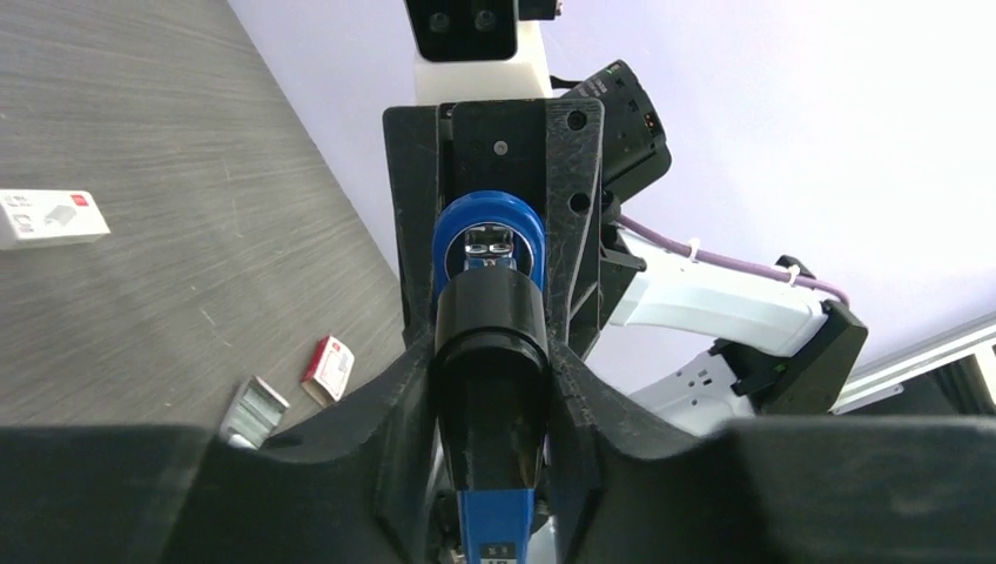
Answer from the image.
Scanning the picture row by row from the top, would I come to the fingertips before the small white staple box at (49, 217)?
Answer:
No.
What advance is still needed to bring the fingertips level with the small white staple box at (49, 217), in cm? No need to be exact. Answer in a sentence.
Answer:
Only counting the approach direction, the small white staple box at (49, 217) is forward of the fingertip plane by 14 centimeters.
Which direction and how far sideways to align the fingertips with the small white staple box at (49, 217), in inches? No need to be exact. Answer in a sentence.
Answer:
The sideways correction needed to align the end effector with the small white staple box at (49, 217) is 10 inches left.
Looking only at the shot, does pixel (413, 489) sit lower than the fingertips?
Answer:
Yes.
